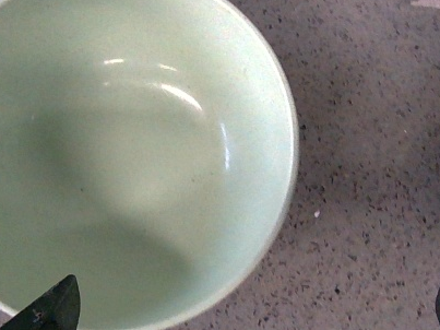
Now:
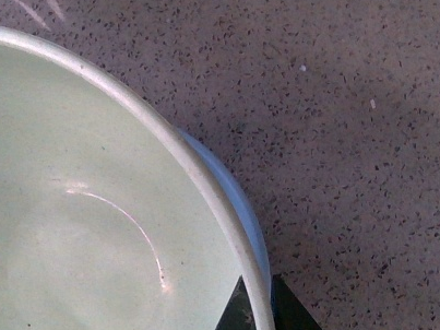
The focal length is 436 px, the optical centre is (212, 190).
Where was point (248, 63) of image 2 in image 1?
out of view
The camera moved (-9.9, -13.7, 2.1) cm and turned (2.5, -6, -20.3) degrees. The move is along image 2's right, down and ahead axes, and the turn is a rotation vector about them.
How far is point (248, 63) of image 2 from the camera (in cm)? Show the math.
Same point in image 1: out of view, so can't triangulate
Depth by eye ≈ 22.3 cm
